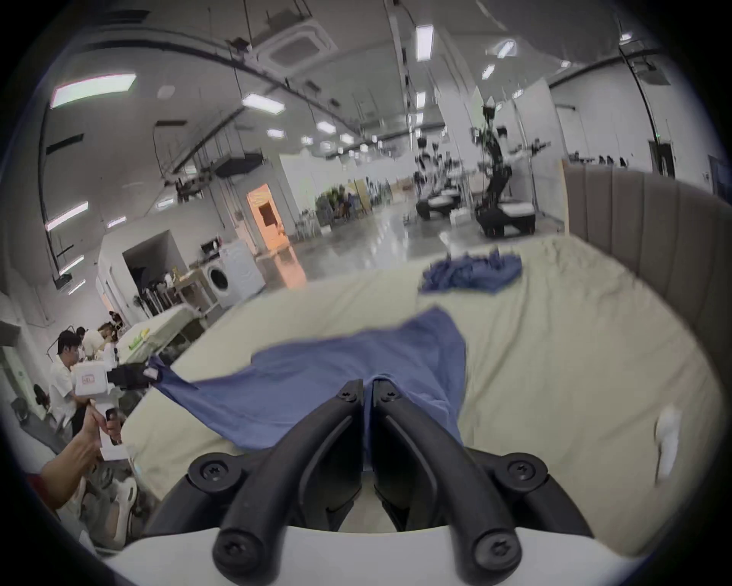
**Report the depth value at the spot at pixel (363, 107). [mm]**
~5789 mm

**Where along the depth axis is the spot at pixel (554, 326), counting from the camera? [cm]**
~36.6 cm

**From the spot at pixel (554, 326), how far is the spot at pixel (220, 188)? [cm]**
~872.7 cm

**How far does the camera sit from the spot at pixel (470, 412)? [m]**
~0.295 m

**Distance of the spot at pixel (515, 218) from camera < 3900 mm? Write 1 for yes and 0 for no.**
1

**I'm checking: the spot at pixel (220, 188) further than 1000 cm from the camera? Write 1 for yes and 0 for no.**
0

